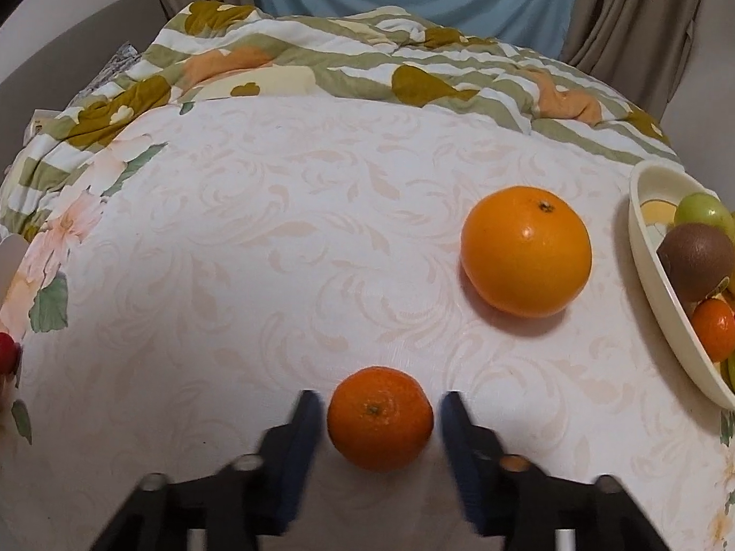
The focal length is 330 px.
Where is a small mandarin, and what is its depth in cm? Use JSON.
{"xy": [380, 426], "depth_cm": 9.6}
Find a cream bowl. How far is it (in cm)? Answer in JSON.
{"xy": [655, 279], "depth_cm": 12.1}
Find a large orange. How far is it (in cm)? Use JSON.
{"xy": [526, 250], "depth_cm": 10.8}
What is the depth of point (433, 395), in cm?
12.8
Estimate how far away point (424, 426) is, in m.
0.103
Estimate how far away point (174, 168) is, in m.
0.191
